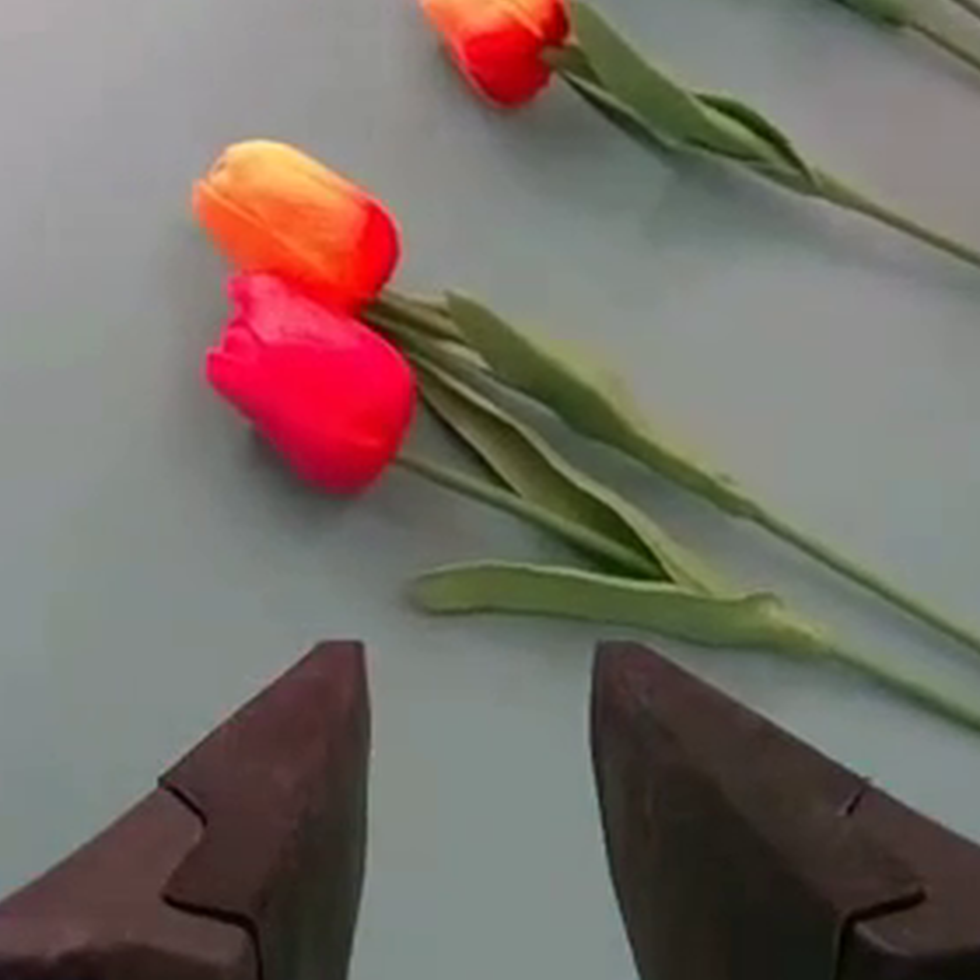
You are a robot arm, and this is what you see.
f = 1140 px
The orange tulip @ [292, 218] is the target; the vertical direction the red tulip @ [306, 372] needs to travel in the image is up.
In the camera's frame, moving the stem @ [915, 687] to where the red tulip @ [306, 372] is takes 0.143 meters left, 0.070 meters up and 0.047 meters back.
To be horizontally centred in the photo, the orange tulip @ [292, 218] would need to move right.
